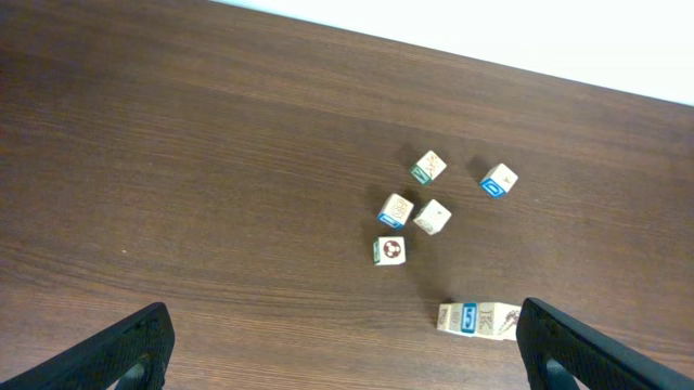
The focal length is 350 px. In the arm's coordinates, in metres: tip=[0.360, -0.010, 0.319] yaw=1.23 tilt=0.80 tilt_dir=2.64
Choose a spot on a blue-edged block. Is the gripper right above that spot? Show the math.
Blue-edged block: at (492, 189)
Going straight down, the gripper lands at: (300, 317)
Gap right in the image ~ 0.253 m
Gap up in the image ~ 0.167 m
Image right, in the arm's axes = (cos(yaw), sin(yaw)) = (cos(1.23), sin(1.23)) = (0.334, 0.942)
Image up, in the arm's axes = (-sin(yaw), cos(yaw)) = (-0.942, 0.334)
Move = gap right * image right + gap up * image up = 0.253 * (0.334, 0.942) + 0.167 * (-0.942, 0.334) = (-0.073, 0.294) m
Goal = tip + move = (0.360, -0.010) + (-0.073, 0.294) = (0.287, 0.284) m
Distance to move = sqrt((-0.073)**2 + 0.294**2) = 0.303 m
Lined up (within 0.02 m)? 0.303 >= 0.02, so no
